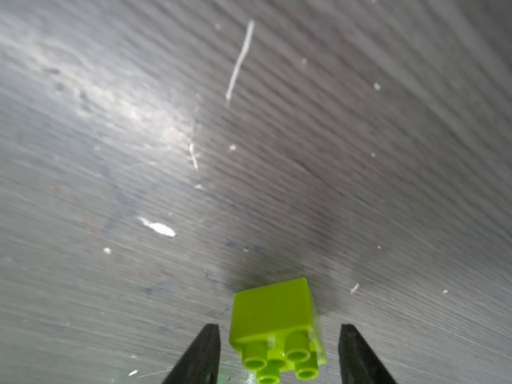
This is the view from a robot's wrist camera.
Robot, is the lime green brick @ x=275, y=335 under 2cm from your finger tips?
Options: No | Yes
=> Yes
